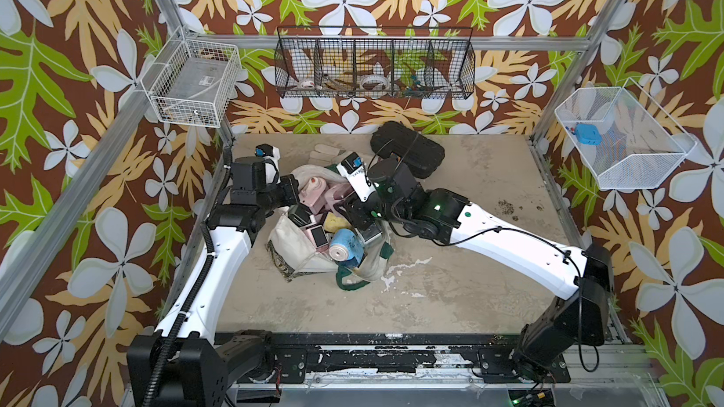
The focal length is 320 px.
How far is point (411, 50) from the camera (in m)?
0.959
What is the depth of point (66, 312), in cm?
57.9
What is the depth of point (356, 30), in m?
0.938
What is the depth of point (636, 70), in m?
0.808
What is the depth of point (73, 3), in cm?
60.0
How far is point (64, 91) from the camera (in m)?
0.574
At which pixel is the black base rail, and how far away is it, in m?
(289, 359), 0.763 m
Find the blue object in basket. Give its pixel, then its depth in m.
(588, 134), 0.876 m
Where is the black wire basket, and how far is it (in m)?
(318, 61), 0.985 m
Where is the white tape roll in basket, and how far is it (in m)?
(381, 81), 0.996 m
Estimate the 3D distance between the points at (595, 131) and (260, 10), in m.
0.978
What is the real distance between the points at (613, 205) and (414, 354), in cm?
67.0
